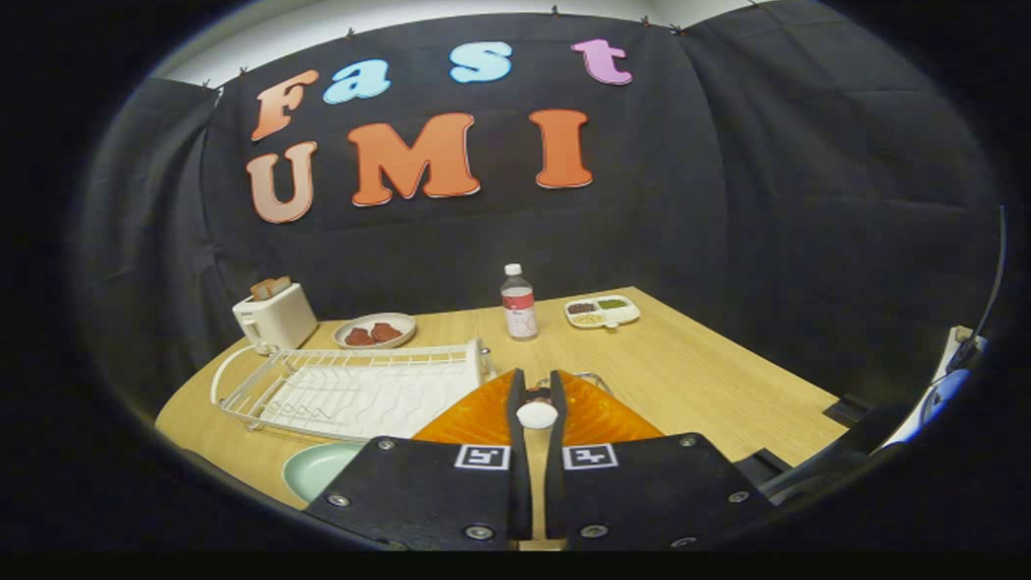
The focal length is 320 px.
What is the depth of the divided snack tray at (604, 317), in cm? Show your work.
True size: about 16.6 cm
Edges: (565, 313), (637, 309)
Size in pixels = sqrt((637 - 565)^2 + (313 - 309)^2) = 72 px
Depth = focal length * true size / size in pixels = 320 * 16.6 / 72 = 73.8 cm
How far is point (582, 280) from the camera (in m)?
0.889
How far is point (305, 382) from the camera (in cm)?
44.9
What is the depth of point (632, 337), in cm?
59.6
